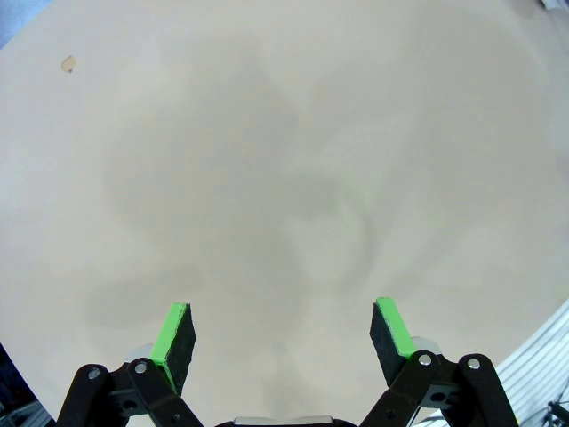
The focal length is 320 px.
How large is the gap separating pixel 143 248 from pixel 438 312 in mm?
267

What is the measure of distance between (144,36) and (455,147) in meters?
0.295

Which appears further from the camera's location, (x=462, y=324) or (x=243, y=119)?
(x=462, y=324)

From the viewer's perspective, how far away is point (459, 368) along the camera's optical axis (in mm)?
87

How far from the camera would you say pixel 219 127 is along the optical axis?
9.68 inches

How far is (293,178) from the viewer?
0.252 meters

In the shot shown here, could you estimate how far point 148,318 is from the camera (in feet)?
0.834

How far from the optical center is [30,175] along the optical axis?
239 millimetres

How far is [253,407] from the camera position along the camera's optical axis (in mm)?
265

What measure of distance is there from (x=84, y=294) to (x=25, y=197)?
113 mm

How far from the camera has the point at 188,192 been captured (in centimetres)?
24.8

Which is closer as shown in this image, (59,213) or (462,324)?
(59,213)

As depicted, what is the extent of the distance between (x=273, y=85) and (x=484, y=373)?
0.238 metres

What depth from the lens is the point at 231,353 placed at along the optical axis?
26.0cm

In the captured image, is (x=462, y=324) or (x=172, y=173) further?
(x=462, y=324)

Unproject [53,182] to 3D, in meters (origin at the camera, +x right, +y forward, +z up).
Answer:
(-0.210, 0.241, 0.033)

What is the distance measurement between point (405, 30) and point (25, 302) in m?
0.456

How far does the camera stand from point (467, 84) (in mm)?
252

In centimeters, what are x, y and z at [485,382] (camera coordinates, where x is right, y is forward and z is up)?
(6.2, 7.6, -5.0)

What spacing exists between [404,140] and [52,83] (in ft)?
1.085

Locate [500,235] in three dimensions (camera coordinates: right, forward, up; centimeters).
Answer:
(21.1, 26.5, -1.6)
